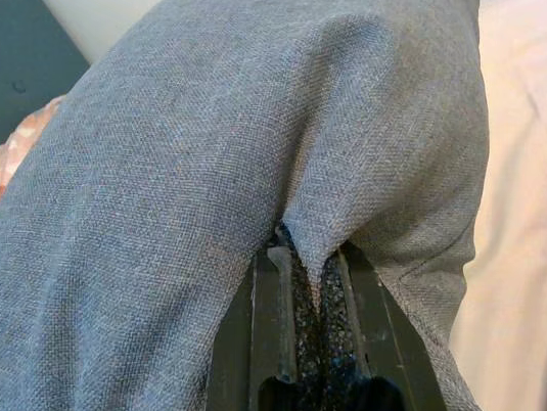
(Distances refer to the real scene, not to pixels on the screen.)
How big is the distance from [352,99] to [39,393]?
0.332 ft

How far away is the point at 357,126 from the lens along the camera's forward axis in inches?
3.86

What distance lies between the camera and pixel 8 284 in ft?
0.369

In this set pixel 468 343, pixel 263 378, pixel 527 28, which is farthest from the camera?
pixel 527 28

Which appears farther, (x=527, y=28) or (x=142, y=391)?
(x=527, y=28)

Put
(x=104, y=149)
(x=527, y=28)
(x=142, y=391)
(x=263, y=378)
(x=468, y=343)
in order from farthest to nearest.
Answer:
(x=527, y=28) → (x=468, y=343) → (x=104, y=149) → (x=142, y=391) → (x=263, y=378)

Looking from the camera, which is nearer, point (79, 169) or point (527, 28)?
point (79, 169)

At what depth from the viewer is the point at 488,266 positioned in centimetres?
34.8

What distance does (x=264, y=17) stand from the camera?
12.8 cm

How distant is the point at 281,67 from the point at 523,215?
0.344m

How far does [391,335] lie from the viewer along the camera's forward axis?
71 millimetres

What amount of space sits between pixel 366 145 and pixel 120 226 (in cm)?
6.2

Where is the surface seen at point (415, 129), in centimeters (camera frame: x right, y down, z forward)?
(3.5, -1.9, 10.2)

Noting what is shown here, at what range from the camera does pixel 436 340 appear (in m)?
0.106

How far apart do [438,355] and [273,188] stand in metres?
0.056

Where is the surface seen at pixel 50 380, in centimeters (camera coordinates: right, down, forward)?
(-5.2, 4.1, 9.5)

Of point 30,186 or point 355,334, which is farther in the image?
point 30,186

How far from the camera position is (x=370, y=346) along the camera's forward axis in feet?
0.225

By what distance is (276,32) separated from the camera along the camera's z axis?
117 mm

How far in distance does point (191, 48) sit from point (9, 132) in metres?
0.981

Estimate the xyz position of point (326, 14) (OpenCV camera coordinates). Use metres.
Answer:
(0.015, -0.055, 0.119)

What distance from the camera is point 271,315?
0.075 meters

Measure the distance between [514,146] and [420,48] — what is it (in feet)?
1.246
